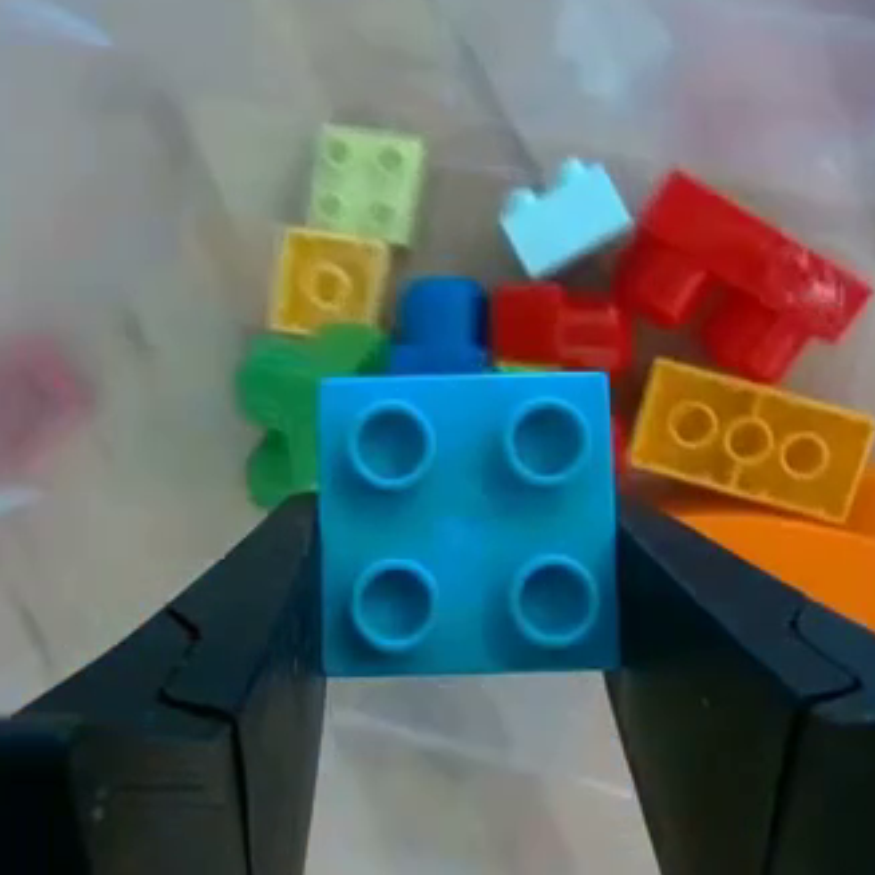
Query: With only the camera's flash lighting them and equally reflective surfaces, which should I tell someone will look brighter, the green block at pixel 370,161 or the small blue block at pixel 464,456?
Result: the small blue block
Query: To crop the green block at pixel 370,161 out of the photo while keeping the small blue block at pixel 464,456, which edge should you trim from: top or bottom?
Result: top
